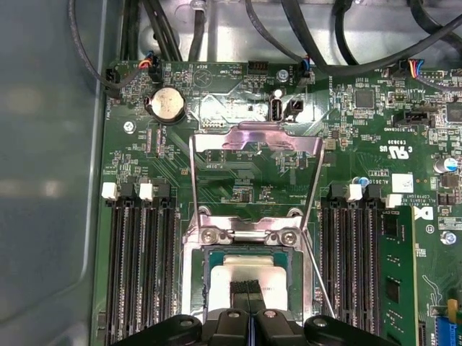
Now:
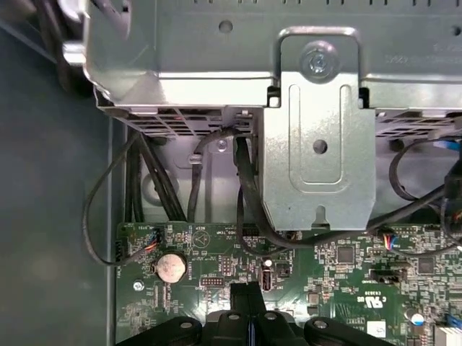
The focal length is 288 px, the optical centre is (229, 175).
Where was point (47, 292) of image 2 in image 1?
[17, 20]
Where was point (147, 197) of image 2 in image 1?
[144, 48]
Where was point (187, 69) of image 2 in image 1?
out of view
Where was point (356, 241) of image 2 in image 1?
[376, 84]
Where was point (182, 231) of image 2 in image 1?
[182, 69]
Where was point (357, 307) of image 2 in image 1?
[380, 157]
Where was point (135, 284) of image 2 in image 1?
[126, 124]
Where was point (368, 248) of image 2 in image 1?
[389, 92]
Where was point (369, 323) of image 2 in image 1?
[394, 176]
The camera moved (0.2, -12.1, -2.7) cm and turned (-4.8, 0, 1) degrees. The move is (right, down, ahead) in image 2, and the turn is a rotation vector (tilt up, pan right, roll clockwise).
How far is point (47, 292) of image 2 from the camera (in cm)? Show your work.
Match in image 1: (17, 20)
Lens distortion: small
With the camera's turn undone = (17, 20) rotated by (4.8, 0, -1) degrees = (3, -9)
Disparity in y = -9 - 292 = -301 px
Pixels from centre = -9 - 175 = -184 px
Depth = (focal length * move down - pixels from centre * move ahead) / disparity = (288 * (-12.1) - (-184) * (-2.7)) / (-301) = (-3484.8 - 496.8) / (-301) = -3981.6 / (-301) = 13.2 cm
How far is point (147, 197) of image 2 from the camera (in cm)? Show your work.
Match in image 1: (144, 48)
Lens distortion: small
With the camera's turn undone = (144, 48) rotated by (4.8, 0, -1) degrees = (138, 20)
Disparity in y = 20 - 197 = -177 px
Pixels from centre = 20 - 175 = -155 px
Depth = (focal length * move down - pixels from centre * move ahead) / disparity = (288 * (-12.1) - (-155) * (-2.7)) / (-177) = (-3484.8 - 418.5) / (-177) = -3903.3 / (-177) = 22.1 cm
